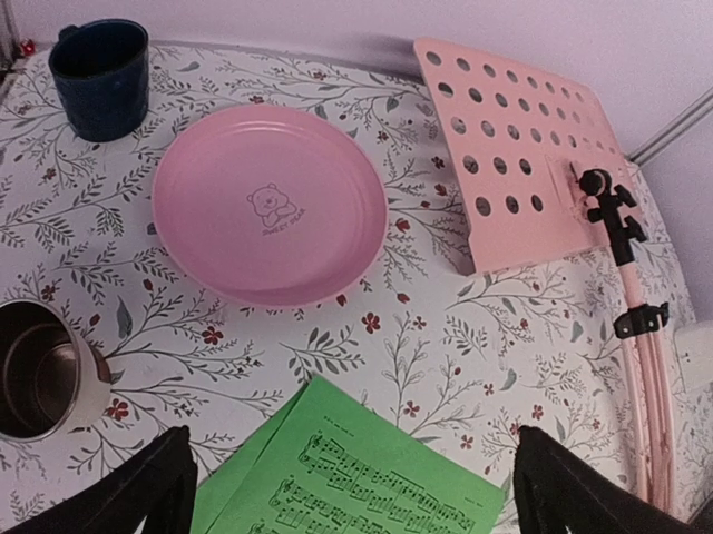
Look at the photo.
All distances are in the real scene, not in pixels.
| the point at [595, 458] / the point at [145, 224] distance | 20 inches. |
| the point at [77, 402] z distance from camera | 6 inches. |
| depth margin the point at [595, 458] over the point at [145, 224] | 2 inches. |
